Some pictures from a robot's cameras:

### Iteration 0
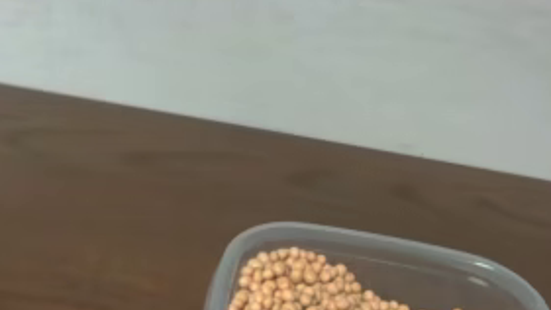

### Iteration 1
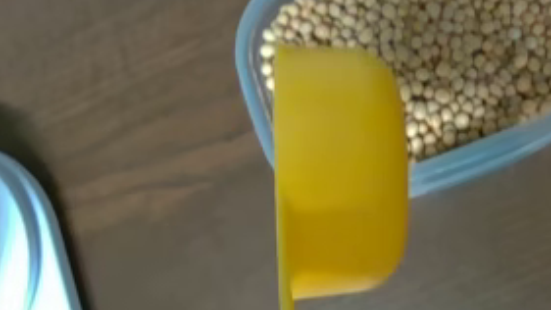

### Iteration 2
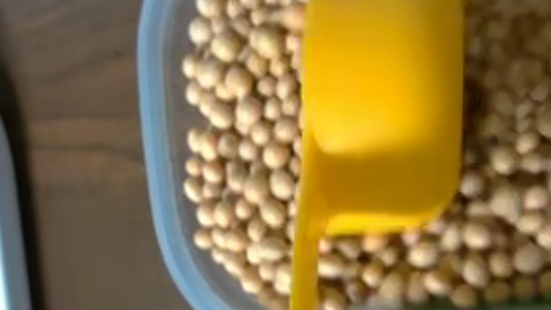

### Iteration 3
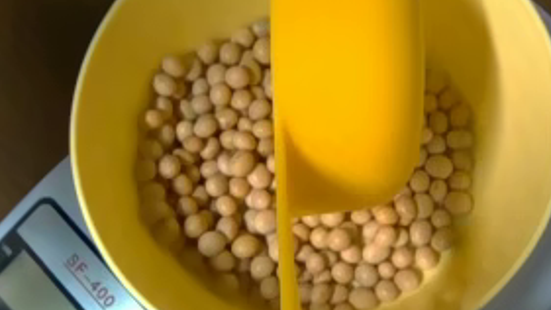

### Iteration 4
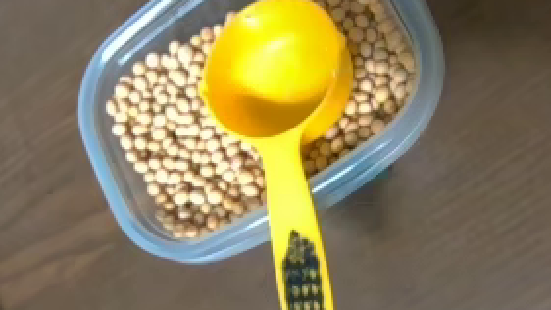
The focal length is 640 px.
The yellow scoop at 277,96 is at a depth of 0.290 m.
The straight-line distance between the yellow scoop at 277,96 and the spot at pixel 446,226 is 0.103 m.
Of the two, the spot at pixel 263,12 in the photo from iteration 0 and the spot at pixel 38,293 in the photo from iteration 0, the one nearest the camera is the spot at pixel 38,293 in the photo from iteration 0.
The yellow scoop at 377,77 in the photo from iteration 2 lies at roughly 0.122 m from the camera.
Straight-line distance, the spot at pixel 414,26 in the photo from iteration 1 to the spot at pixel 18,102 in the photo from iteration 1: 0.264 m.
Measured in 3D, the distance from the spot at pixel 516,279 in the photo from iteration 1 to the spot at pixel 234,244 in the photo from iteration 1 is 0.155 m.
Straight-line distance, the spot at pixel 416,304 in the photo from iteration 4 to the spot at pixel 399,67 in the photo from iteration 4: 0.114 m.
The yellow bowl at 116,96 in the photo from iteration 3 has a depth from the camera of 0.174 m.
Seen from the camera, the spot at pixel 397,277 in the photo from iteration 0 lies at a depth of 0.326 m.
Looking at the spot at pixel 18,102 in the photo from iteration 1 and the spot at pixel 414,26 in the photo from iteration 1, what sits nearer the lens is the spot at pixel 414,26 in the photo from iteration 1.
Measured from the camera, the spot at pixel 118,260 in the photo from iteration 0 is 0.401 m away.
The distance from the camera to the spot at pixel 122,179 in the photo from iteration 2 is 0.283 m.
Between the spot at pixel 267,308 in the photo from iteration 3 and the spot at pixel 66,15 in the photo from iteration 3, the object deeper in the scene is the spot at pixel 66,15 in the photo from iteration 3.
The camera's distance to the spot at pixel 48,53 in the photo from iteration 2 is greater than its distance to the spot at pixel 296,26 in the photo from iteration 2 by 0.150 m.
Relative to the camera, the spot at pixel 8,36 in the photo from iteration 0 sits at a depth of 0.604 m.
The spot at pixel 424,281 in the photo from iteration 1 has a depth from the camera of 0.331 m.
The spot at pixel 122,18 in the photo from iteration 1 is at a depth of 0.414 m.
